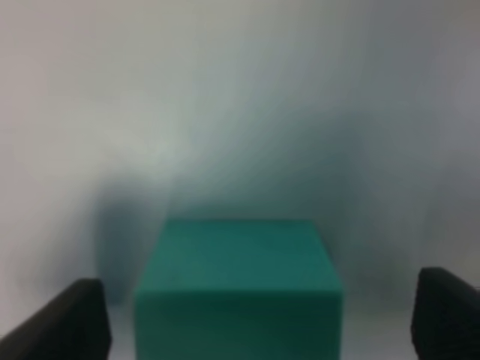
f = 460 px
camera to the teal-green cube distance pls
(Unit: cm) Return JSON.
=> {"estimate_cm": 10.1}
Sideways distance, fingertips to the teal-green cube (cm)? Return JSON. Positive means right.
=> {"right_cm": 0.1}
